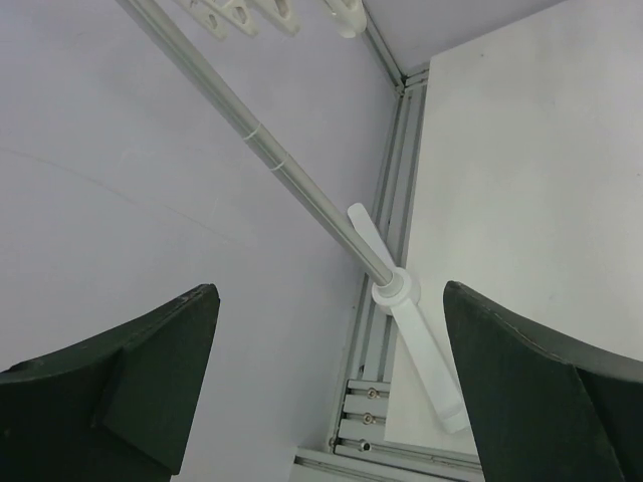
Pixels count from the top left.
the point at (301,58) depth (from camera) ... 595 mm.
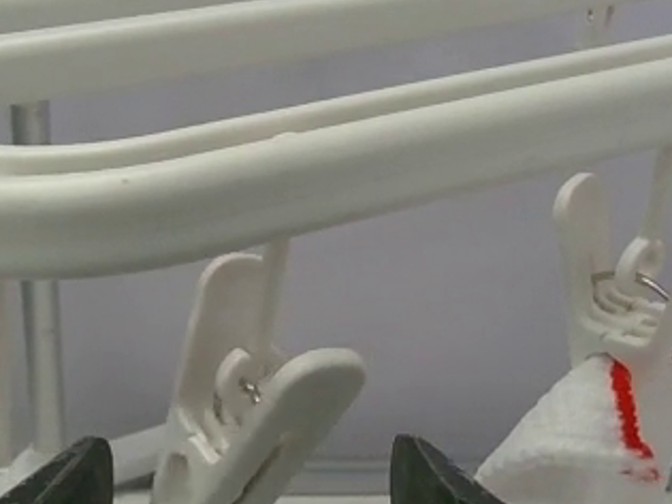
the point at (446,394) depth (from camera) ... 715 mm.
